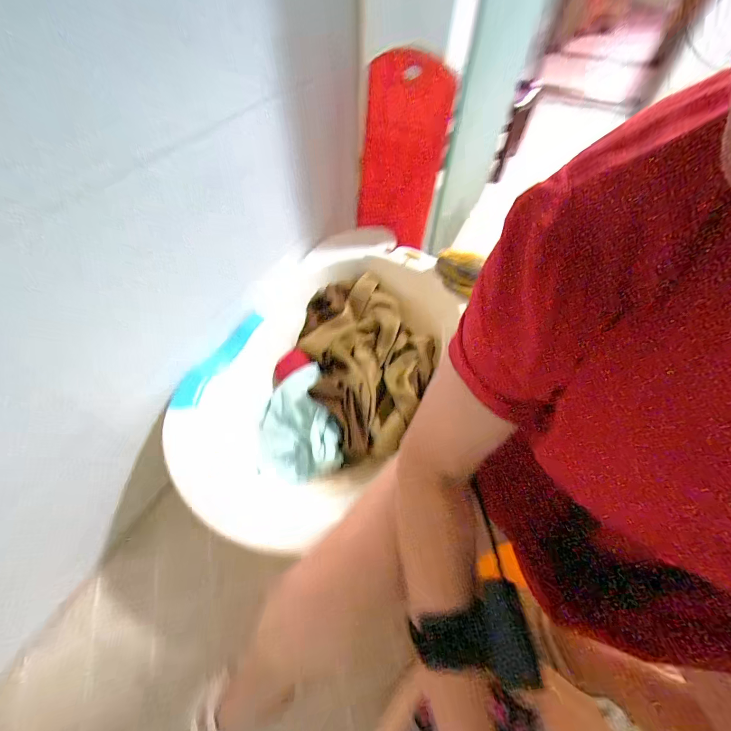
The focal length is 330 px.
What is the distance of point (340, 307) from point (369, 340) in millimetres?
130

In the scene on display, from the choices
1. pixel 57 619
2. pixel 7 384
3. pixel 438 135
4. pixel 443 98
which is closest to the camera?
pixel 7 384

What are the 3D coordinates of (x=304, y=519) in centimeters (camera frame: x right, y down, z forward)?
(-13.0, 33.0, 71.8)

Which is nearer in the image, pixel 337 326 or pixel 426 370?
pixel 426 370

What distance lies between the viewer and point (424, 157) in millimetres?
1011

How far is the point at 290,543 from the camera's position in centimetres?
68.0

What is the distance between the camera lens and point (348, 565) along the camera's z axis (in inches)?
27.12

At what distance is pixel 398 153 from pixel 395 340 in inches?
20.82

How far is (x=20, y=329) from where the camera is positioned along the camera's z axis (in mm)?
448

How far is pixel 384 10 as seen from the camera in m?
0.482

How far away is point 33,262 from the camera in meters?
0.411

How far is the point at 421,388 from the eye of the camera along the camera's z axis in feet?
2.637

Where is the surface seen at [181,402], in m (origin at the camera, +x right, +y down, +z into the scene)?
(-0.356, 0.072, 0.645)

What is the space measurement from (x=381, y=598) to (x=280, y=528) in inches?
9.75

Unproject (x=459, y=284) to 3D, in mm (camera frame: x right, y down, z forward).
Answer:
(227, -197, 808)

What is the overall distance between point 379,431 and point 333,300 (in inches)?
15.24

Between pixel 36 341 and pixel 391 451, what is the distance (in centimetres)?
64.3

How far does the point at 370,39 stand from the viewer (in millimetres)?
521

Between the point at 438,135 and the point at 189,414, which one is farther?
the point at 438,135

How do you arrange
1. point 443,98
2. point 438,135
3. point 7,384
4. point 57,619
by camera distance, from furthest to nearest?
point 438,135, point 443,98, point 57,619, point 7,384

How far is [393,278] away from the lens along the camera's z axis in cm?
92.5

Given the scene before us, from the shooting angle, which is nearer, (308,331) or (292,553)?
(292,553)

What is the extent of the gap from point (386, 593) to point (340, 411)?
0.385 metres
